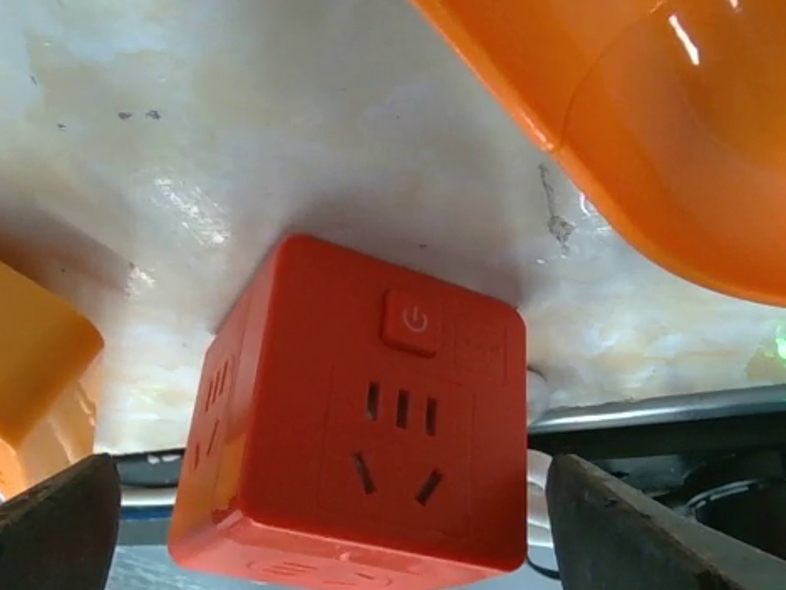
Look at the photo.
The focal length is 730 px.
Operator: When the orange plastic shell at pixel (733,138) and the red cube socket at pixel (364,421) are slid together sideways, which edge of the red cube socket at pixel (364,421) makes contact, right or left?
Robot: Right.
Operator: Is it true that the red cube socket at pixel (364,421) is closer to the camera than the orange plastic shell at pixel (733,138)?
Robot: No.
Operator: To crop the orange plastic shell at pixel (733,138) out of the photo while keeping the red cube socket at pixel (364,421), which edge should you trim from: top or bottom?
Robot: Top.
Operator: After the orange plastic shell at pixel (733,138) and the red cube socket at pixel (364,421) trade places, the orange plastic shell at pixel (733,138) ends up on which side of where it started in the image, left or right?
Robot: Left.
